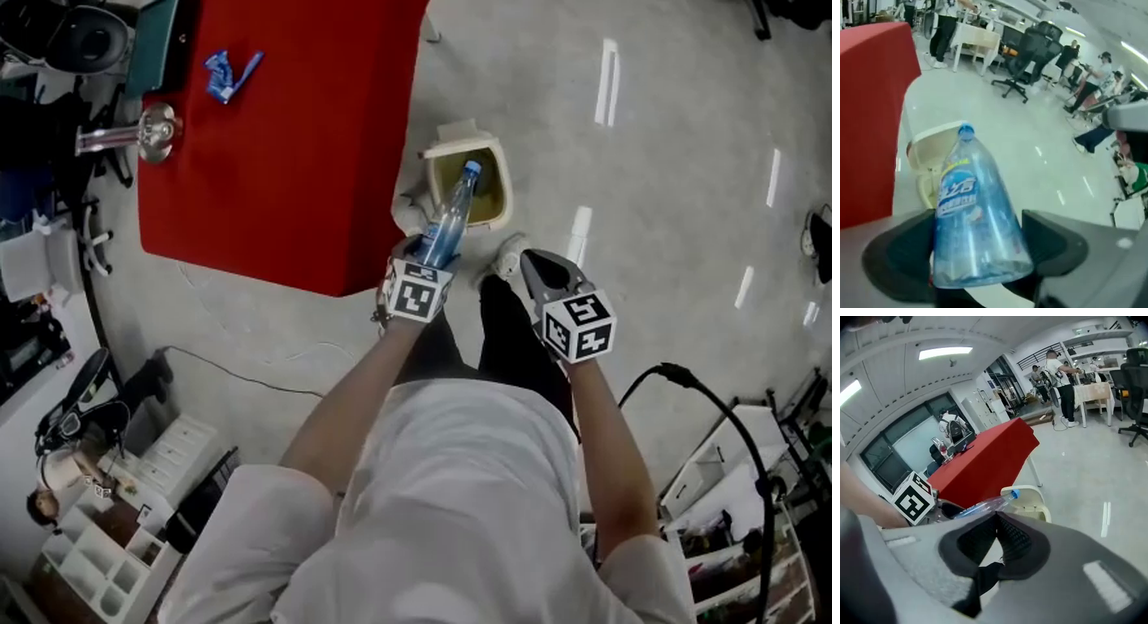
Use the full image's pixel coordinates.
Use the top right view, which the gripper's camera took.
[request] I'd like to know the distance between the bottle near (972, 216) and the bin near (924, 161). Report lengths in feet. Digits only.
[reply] 1.2
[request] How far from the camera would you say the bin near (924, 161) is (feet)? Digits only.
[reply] 1.1
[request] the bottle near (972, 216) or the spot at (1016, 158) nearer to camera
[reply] bottle near (972, 216)
